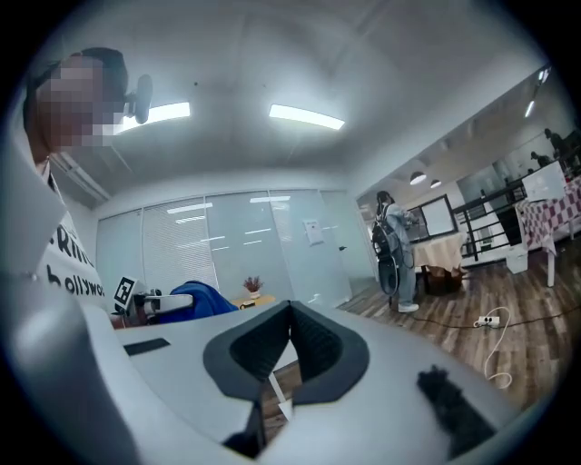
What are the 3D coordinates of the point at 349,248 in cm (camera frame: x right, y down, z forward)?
(117.9, 31.1, 275.2)

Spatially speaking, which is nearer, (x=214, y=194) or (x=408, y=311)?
(x=408, y=311)

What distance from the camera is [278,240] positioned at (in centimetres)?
220.5

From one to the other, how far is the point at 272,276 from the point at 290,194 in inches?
59.55

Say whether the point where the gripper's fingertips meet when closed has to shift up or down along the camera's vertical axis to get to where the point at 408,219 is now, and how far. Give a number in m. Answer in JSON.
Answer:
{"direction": "up", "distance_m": 0.227}

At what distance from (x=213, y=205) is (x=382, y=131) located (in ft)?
11.564

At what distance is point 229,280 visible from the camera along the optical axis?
1.755 m

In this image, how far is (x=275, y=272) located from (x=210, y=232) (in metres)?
1.155

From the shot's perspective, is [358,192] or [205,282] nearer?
[205,282]

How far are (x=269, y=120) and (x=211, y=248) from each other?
2.411 m

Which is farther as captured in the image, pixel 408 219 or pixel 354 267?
pixel 354 267

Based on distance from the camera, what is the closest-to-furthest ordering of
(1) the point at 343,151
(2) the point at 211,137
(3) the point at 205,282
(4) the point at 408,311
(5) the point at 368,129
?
1. (4) the point at 408,311
2. (3) the point at 205,282
3. (2) the point at 211,137
4. (5) the point at 368,129
5. (1) the point at 343,151

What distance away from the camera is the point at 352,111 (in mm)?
2168

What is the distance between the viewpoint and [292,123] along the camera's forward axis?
2.222 meters

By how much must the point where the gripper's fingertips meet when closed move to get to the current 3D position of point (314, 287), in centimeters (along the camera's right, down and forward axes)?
(37.1, 85.5, 209.8)

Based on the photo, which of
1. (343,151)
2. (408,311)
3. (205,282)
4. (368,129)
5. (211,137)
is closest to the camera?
(408,311)

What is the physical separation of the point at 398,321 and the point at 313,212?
2207 mm

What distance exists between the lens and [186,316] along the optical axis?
0.195m

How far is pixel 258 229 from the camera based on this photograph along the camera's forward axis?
6.991ft

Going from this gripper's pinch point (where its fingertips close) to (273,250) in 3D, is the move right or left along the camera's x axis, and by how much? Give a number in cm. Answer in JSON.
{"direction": "left", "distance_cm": 29.5}

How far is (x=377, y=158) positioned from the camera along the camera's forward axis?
2.441 m

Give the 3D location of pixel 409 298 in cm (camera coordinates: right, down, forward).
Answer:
(140.7, 78.0, 126.0)

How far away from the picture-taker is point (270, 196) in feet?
7.800

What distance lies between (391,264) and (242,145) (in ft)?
10.411

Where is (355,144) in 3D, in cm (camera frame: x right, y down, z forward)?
(152.1, -216.5, 282.9)

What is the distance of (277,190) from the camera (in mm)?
2473

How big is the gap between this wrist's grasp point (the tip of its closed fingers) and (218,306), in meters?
0.213
